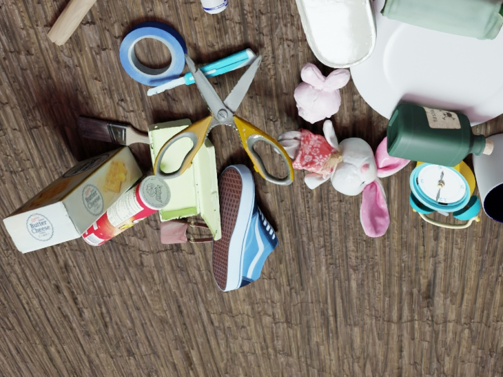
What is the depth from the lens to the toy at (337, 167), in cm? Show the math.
Edges: (278, 136), (388, 226)
Actual size across the line of sight: about 19.9 cm
Size in the image = sqrt((388 - 278)^2 + (226 - 136)^2) = 142 px
Focal length: about 630 px
Distance = focal length * actual size / size in the image = 630 * 19.9 / 142 = 88.3 cm
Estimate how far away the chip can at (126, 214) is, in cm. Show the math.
Edges: (82, 237), (168, 185)
Actual size across the line of sight: about 16.1 cm
Size in the image = sqrt((168 - 82)^2 + (237 - 185)^2) = 100 px
Distance = focal length * actual size / size in the image = 630 * 16.1 / 100 = 101.4 cm
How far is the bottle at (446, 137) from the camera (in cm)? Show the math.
Edges: (387, 126), (492, 148)
Actual size across the line of sight: about 14.2 cm
Size in the image = sqrt((492 - 387)^2 + (148 - 126)^2) = 107 px
Distance = focal length * actual size / size in the image = 630 * 14.2 / 107 = 83.6 cm
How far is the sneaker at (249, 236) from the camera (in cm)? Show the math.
Edges: (243, 164), (231, 290)
Actual size across the line of sight: about 20.4 cm
Size in the image = sqrt((243 - 231)^2 + (290 - 164)^2) = 127 px
Distance = focal length * actual size / size in the image = 630 * 20.4 / 127 = 101.2 cm
